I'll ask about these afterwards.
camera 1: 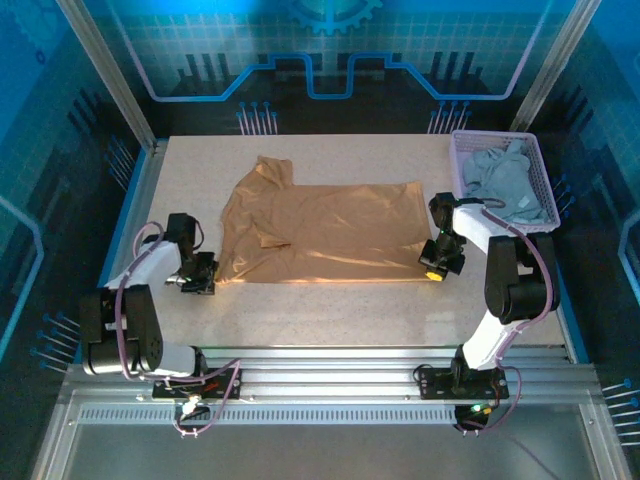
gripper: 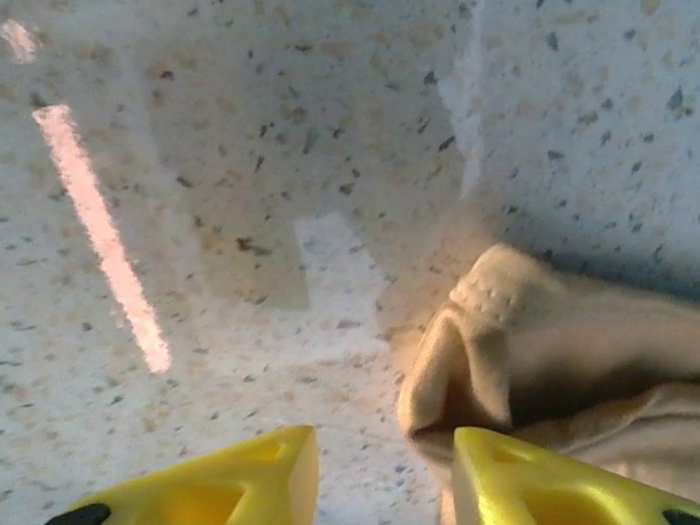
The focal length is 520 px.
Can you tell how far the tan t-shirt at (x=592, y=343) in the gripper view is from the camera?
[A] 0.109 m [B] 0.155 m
A
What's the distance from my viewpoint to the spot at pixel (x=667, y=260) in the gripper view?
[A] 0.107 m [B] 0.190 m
A
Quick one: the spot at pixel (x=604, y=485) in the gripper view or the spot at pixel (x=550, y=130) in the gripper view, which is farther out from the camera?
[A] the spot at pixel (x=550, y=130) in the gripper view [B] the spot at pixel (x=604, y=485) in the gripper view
A
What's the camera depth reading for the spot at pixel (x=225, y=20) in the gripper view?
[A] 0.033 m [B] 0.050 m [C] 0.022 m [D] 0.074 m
D
